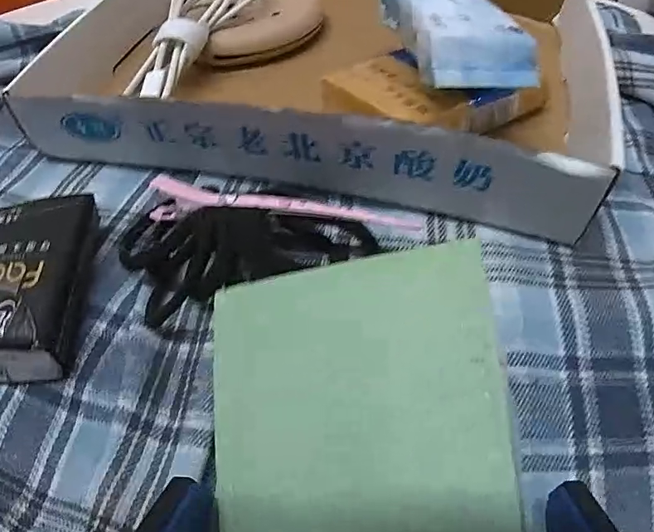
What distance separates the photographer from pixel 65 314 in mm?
144

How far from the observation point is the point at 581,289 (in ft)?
0.519

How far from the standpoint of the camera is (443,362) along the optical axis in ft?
0.353

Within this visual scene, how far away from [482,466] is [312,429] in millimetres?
39

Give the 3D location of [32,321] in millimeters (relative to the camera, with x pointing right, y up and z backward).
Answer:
(-89, -13, -135)

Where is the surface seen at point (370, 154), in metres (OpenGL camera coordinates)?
(0.014, 0.036, -0.162)

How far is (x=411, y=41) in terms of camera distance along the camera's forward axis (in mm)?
187

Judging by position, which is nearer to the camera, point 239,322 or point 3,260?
point 239,322

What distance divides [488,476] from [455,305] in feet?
0.127

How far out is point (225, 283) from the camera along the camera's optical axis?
15.0cm

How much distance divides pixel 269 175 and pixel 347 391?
100 mm

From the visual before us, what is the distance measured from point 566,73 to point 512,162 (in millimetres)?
127

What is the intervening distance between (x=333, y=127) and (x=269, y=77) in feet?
0.308

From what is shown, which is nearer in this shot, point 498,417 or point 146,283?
point 498,417

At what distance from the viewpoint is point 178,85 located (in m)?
0.235

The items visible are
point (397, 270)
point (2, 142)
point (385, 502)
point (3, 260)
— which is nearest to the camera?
point (385, 502)

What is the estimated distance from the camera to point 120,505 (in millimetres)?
120

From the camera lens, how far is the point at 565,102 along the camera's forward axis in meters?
0.217

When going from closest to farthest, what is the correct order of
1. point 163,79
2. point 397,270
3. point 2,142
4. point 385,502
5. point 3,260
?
point 385,502
point 397,270
point 3,260
point 163,79
point 2,142

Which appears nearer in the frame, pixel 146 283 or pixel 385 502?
pixel 385 502

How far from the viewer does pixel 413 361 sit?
0.360 feet

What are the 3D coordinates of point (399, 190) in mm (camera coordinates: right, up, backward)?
(24, 26, -173)

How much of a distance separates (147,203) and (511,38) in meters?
0.147
